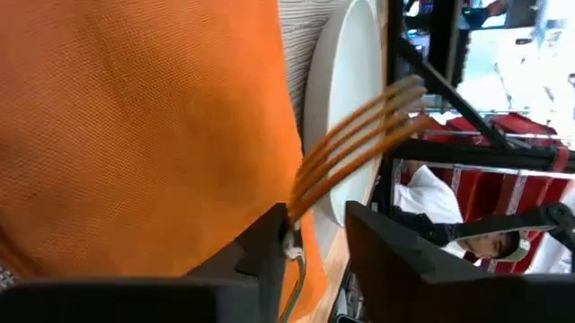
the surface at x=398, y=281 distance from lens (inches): 2.6
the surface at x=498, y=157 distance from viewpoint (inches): 22.0
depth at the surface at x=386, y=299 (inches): 2.8
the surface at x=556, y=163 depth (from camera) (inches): 20.6
